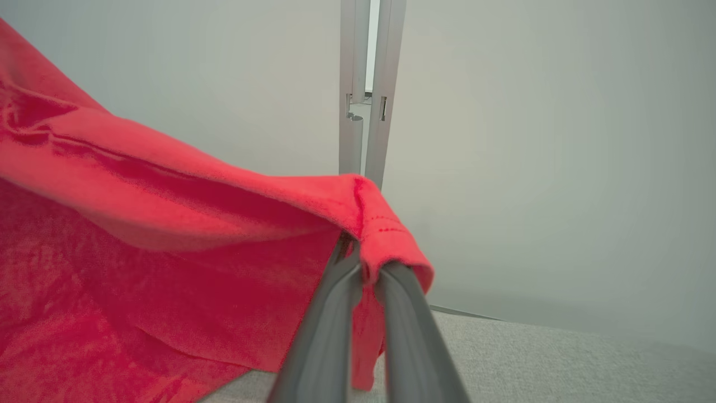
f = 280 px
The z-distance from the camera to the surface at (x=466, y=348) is 25.0 cm.
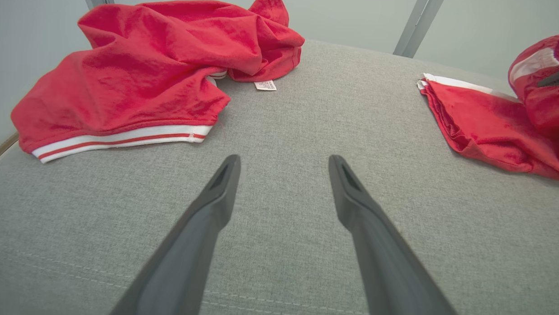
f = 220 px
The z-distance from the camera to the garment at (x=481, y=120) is 25.9 cm.
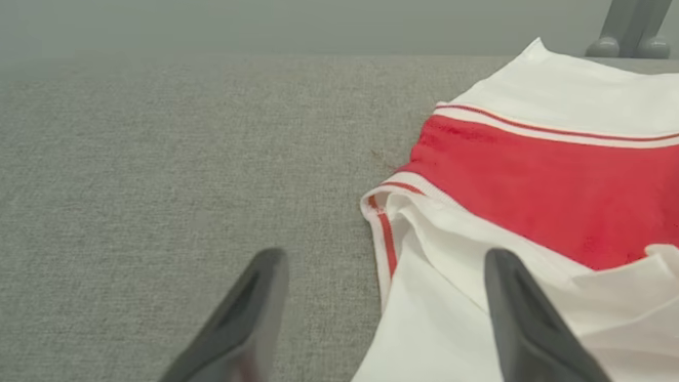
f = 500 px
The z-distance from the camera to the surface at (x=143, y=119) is 28.1 cm.
